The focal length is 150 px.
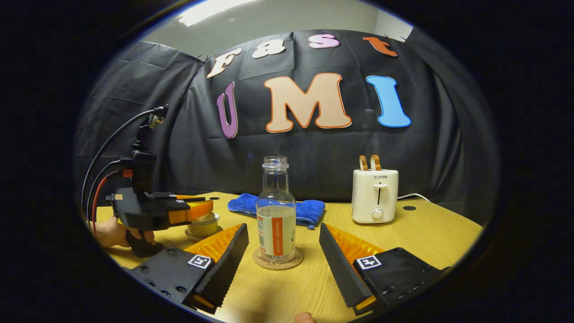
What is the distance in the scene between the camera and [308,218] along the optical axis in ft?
1.304

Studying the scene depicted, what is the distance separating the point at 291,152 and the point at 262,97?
0.385 m

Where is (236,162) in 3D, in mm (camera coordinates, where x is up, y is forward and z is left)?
(15, 768, 288)

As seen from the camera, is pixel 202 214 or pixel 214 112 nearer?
pixel 202 214

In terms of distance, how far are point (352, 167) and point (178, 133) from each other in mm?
1236

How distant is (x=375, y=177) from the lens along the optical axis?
1.106ft

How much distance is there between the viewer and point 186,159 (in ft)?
2.910

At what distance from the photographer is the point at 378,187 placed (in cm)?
32.2

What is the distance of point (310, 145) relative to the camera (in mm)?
641

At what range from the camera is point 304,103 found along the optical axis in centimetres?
62.8

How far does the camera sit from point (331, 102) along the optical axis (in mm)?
589

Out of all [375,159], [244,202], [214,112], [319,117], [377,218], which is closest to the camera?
[377,218]

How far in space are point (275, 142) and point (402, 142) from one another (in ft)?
2.007

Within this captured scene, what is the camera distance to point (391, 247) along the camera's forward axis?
20.6 centimetres

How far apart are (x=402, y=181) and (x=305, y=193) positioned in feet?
1.569

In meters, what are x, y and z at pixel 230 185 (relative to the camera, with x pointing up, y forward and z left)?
(-0.141, 0.797, 0.342)

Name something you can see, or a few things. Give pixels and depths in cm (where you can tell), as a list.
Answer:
- clear water bottle [276, 215]
- teacup [202, 225]: 25.2 cm
- round coaster [278, 260]: 21.8 cm
- white toaster [375, 195]: 33.8 cm

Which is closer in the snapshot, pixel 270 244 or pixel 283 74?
pixel 270 244
